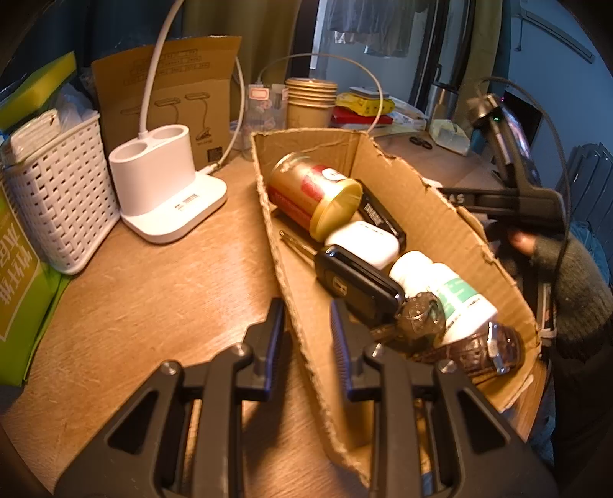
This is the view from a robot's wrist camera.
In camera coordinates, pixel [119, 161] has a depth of 5.6 inches.
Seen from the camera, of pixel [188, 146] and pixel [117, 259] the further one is pixel [188, 146].
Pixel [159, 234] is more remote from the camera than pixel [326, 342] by 1.3 inches.
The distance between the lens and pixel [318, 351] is 5.2 inches.
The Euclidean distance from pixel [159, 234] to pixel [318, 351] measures 6.1 inches.
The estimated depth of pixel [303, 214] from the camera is 7.1 inches.
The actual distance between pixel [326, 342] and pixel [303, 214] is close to 3.8 inches.
